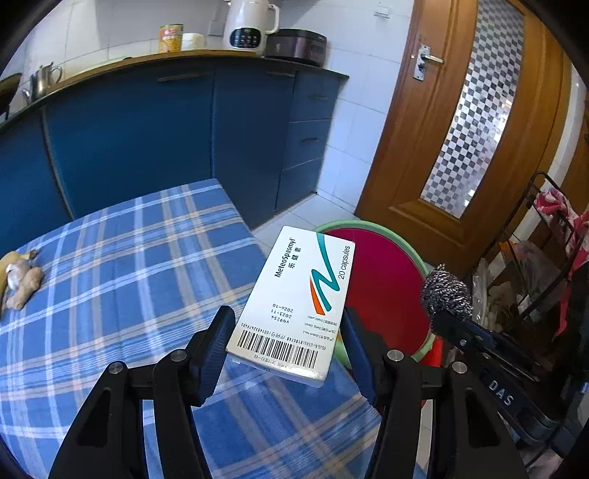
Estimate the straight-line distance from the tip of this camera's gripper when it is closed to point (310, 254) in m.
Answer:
0.036

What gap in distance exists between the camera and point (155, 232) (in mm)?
274

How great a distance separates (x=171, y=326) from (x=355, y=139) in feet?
4.043

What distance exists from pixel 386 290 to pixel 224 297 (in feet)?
1.049

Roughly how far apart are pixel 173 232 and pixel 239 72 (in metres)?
0.572

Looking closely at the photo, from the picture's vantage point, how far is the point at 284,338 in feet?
0.330

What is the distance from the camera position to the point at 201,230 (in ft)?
0.950

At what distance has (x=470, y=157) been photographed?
28.31 inches

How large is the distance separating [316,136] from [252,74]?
1.929 feet

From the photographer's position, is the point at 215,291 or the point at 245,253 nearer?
the point at 215,291

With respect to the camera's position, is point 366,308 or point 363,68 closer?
point 366,308

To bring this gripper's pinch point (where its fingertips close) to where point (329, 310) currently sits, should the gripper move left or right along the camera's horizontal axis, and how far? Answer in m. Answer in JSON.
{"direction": "right", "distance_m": 0.020}

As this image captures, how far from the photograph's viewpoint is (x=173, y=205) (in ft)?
1.058

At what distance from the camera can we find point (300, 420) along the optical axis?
0.492ft

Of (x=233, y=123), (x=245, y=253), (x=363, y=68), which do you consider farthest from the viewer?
(x=363, y=68)

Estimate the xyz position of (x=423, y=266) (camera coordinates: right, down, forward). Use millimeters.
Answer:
(227, 25, 337)

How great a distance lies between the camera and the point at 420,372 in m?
0.063

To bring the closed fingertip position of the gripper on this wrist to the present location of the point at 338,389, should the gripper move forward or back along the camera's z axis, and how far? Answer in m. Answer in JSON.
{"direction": "forward", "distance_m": 0.042}

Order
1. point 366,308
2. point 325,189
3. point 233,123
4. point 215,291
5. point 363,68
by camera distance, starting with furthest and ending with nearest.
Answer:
1. point 325,189
2. point 363,68
3. point 233,123
4. point 366,308
5. point 215,291

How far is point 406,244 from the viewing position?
0.357 m

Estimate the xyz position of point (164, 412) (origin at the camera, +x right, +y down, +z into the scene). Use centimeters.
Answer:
(-3.6, 4.6, 4.6)

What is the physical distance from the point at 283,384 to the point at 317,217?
116.2cm

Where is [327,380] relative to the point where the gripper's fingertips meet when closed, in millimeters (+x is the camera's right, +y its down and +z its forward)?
(34, 80, 48)

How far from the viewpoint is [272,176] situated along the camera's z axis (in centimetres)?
98.5

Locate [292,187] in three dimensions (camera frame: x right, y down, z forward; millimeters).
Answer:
(14, -342, 1182)

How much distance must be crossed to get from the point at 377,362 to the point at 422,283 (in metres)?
0.326

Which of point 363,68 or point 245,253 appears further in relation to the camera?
point 363,68
